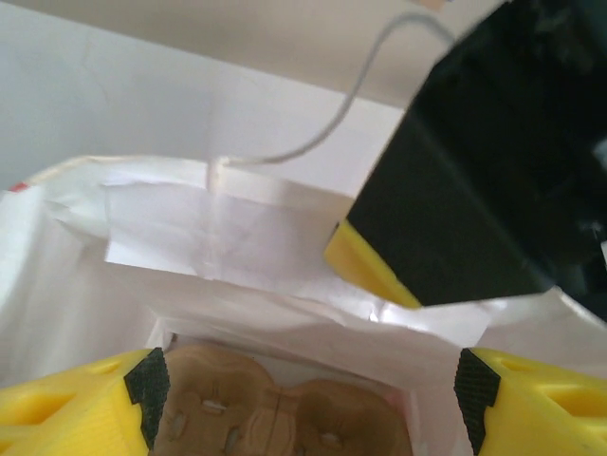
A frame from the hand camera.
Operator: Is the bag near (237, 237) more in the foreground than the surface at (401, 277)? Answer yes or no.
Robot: No
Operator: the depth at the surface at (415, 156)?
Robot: Roughly 9.0 cm
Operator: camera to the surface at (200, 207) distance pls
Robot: Roughly 13.8 cm
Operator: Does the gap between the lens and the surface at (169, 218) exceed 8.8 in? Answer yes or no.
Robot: No
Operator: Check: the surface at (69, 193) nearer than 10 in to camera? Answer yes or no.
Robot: Yes
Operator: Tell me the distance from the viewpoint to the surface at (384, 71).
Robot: Roughly 52.3 cm
